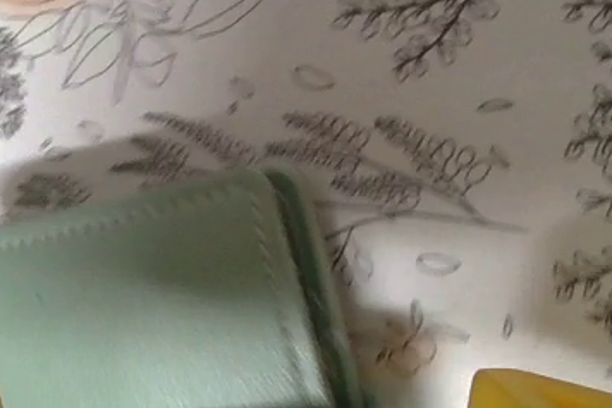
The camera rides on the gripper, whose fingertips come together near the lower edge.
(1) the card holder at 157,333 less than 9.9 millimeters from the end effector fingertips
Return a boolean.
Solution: false
